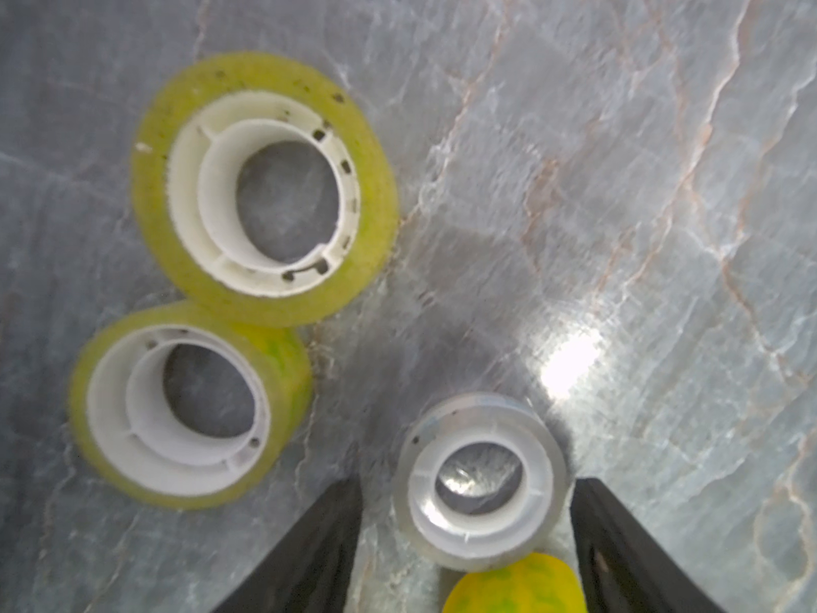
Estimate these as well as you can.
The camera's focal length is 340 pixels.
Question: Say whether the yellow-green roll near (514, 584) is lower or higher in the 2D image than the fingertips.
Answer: In the 2D image, the yellow-green roll near (514, 584) appears lower than the fingertips.

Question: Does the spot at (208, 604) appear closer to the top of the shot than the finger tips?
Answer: No.

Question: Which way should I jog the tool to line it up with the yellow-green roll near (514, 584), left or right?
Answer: I'd say right.

